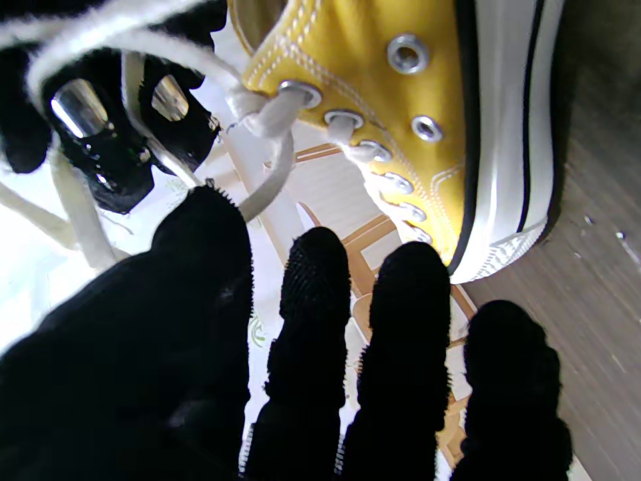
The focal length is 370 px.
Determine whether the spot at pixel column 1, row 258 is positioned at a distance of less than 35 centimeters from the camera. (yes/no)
no
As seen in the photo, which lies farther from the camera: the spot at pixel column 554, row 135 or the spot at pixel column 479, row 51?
spot at pixel column 554, row 135
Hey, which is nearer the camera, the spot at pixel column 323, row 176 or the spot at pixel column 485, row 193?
spot at pixel column 485, row 193
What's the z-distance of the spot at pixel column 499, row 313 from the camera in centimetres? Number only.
10.4
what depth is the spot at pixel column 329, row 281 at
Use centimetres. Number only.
10.4
